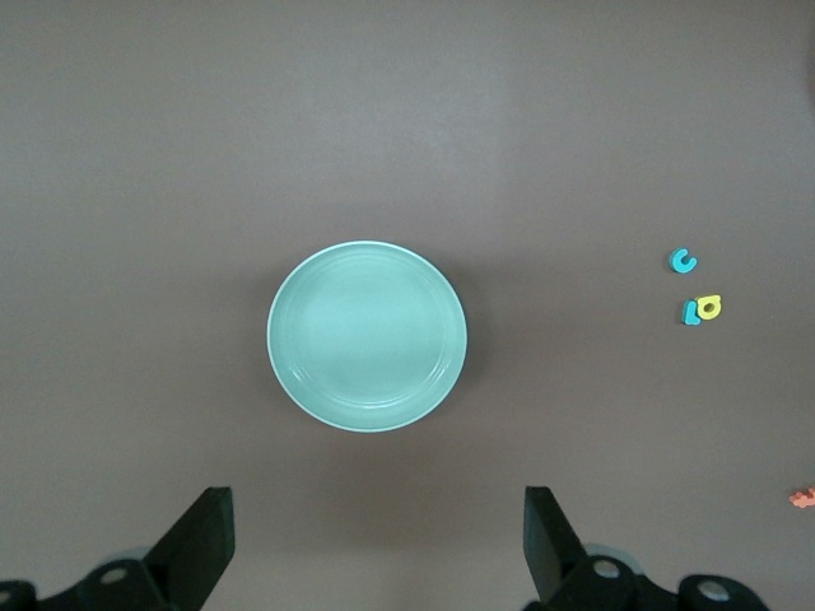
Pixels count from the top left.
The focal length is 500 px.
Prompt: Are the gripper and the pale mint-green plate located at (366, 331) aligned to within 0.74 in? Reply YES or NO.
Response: NO.

